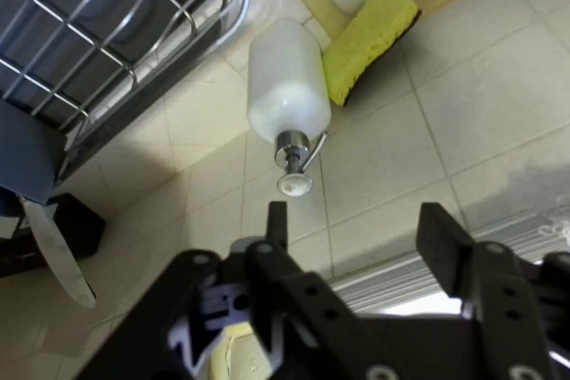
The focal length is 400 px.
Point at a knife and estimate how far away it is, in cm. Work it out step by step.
Location: (57, 254)
Edge pixels: (27, 199), (87, 308)
Apparent size = √((87 - 27)² + (308 - 199)²) = 124 px
Actual size ≈ 12.3 cm
Distance = focal length · actual size / apparent size = 400 · 12.3 / 124 = 39.7 cm
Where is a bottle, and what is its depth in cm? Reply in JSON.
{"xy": [288, 80], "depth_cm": 33.7}
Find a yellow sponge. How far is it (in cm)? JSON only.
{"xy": [366, 43], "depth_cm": 38.3}
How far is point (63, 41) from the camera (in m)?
0.390
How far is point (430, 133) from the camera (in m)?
0.338
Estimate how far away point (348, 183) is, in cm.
37.1
